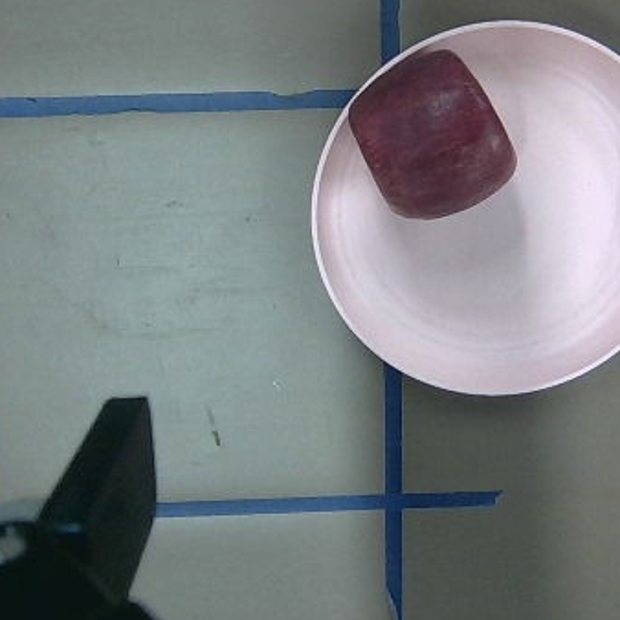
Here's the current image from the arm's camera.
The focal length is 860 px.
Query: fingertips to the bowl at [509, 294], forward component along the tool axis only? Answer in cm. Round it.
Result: Looks like 31 centimetres.
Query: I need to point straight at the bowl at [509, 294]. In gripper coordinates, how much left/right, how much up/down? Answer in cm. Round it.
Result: You'd move 7 centimetres right and 7 centimetres down.
